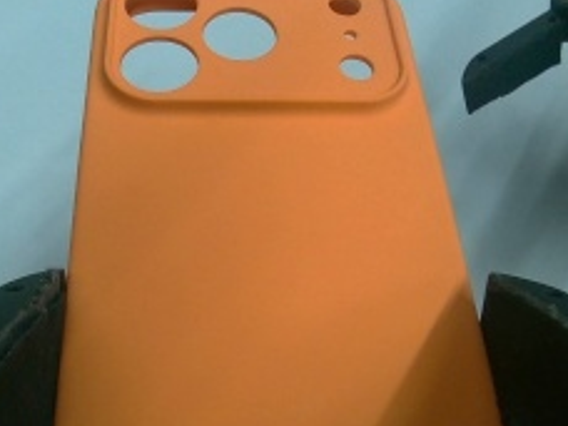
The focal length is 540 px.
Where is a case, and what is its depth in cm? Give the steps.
Position in the image: (260, 242)
Opposite edges: (71, 269), (464, 269)
Size in the image = 464 − 71 = 393 px
Actual size ≈ 6.3 cm
Distance = focal length × actual size / size in the image = 540 × 6.3 / 393 = 8.7 cm
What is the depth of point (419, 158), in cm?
9.4
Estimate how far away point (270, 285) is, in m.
0.084
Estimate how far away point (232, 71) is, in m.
0.100
